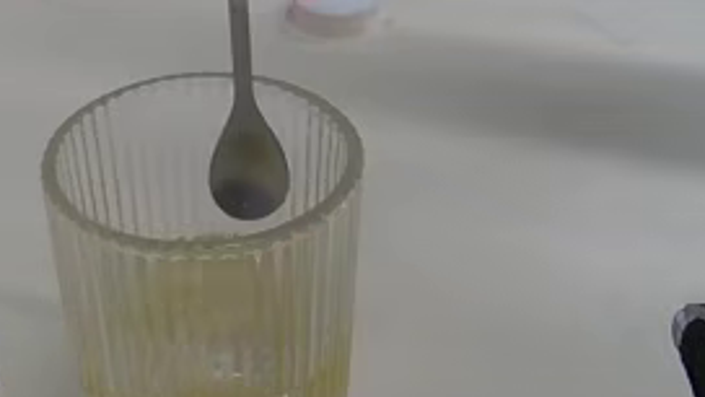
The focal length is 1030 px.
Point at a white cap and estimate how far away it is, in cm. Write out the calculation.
Position in the image: (327, 9)
Endpoints: (291, 7), (377, 7)
Apparent size = 377 − 291 = 86 px
Real size ≈ 3.9 cm
Depth = focal length × real size / apparent size = 1030 × 3.9 / 86 = 46.7 cm
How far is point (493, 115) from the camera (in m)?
0.397
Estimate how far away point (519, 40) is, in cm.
44.2
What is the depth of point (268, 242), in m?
0.214
